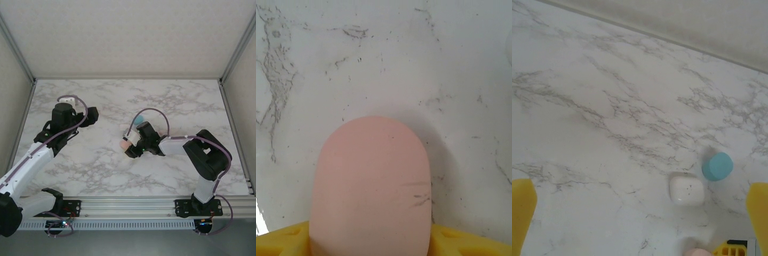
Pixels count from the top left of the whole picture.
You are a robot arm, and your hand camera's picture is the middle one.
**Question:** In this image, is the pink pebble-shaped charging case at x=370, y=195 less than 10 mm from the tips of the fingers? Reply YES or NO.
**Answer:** NO

